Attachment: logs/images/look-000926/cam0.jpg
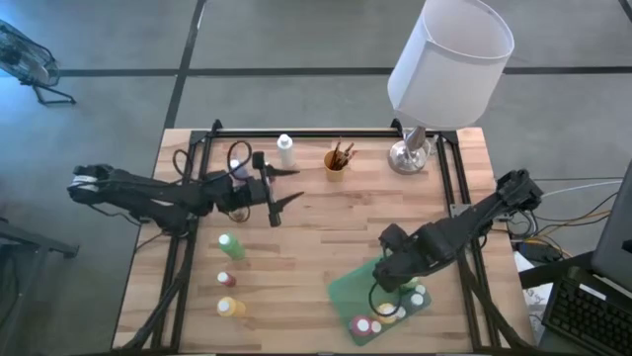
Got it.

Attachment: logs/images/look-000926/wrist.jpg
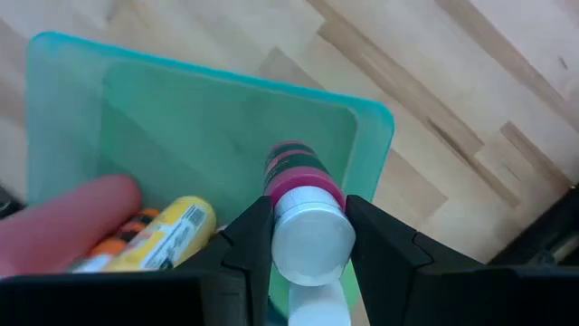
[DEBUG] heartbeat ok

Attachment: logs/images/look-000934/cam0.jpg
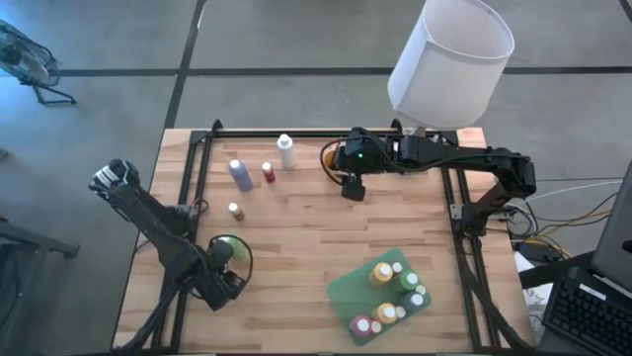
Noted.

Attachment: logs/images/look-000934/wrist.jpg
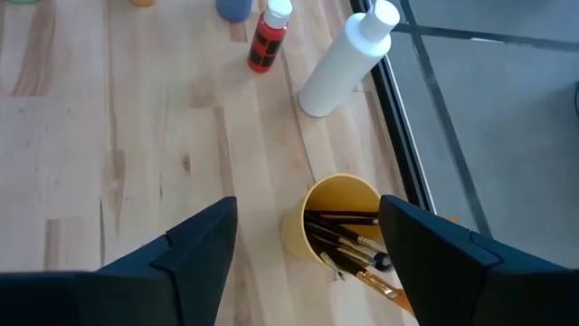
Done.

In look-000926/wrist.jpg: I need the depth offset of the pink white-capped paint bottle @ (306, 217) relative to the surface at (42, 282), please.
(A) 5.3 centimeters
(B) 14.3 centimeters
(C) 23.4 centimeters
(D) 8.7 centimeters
A

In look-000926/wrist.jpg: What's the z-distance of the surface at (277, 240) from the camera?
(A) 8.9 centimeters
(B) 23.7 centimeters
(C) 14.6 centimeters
A

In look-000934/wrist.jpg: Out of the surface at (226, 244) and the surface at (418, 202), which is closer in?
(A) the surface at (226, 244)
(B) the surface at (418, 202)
A

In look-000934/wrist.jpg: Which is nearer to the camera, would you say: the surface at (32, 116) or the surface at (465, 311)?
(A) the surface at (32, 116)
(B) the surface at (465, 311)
B

